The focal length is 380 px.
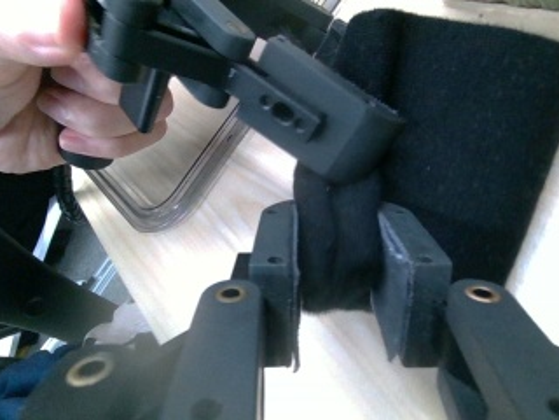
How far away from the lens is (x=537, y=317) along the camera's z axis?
100 millimetres

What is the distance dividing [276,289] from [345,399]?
7.1 centimetres

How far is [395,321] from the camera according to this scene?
0.247 feet

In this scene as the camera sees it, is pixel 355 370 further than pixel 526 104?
Yes

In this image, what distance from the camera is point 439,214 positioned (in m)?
0.094

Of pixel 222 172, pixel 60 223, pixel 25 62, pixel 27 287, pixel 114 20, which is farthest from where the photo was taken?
pixel 60 223

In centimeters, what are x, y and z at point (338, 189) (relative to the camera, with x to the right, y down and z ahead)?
(1.4, -0.5, 9.1)

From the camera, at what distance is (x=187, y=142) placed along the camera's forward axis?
224mm

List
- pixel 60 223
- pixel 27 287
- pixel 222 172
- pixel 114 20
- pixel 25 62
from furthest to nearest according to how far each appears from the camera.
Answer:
1. pixel 60 223
2. pixel 27 287
3. pixel 222 172
4. pixel 25 62
5. pixel 114 20

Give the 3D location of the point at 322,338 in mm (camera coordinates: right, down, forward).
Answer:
(15, 45, 133)

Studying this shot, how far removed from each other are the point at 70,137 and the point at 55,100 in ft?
0.053

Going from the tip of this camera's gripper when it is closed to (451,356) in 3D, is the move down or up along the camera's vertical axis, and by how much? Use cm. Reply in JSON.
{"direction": "down", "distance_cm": 1.8}

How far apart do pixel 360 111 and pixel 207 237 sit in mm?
122

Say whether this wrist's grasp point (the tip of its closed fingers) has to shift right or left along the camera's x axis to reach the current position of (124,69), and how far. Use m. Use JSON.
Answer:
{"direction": "left", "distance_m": 0.053}

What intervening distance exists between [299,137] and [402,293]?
0.041 metres

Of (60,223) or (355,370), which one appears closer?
(355,370)

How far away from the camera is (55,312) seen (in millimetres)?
440

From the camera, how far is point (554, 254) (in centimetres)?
10.4

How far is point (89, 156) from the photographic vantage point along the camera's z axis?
17.8 cm

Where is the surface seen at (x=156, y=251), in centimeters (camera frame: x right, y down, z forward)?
(-6.4, 2.2, 20.2)

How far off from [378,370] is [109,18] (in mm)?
121

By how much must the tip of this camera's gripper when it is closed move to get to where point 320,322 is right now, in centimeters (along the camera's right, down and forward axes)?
(0.0, 3.2, 2.4)

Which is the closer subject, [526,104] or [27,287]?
[526,104]

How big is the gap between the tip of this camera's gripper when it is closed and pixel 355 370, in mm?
46

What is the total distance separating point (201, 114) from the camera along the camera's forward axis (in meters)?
0.227

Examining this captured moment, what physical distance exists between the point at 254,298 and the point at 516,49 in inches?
3.61

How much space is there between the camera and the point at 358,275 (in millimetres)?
84
